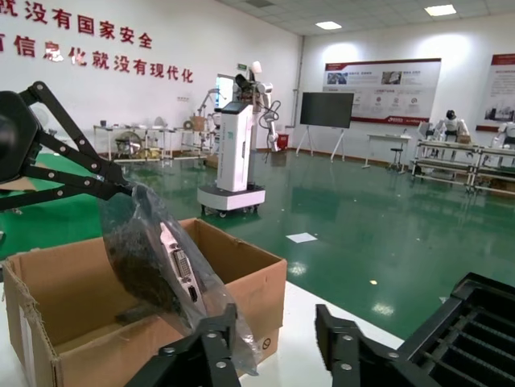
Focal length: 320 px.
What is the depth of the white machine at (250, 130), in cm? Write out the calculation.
Actual span ≈ 143.8 cm
Edges: (225, 216), (264, 84)
Span in the image = sqrt((264 - 225)^2 + (216 - 84)^2) = 138 px
Distance from the camera = focal length * actual span / span in the image = 320 * 143.8 / 138 = 333.4 cm
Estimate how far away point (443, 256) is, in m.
2.816
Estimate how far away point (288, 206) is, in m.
3.993
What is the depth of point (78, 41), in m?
5.321
